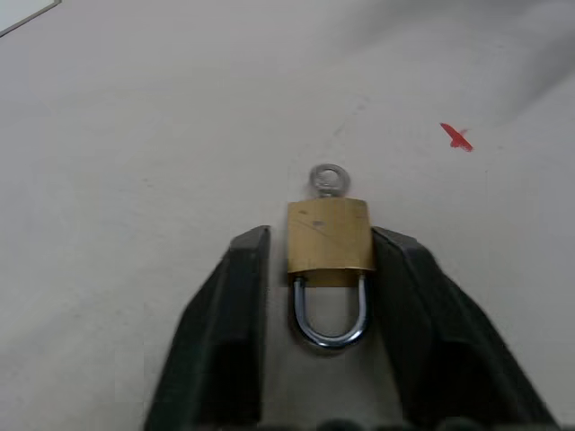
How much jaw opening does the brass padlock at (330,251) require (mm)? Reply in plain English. The brass padlock at (330,251) is roughly 24 mm across.
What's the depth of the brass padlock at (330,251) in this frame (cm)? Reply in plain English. The brass padlock at (330,251) sits 9.6 cm from the camera.
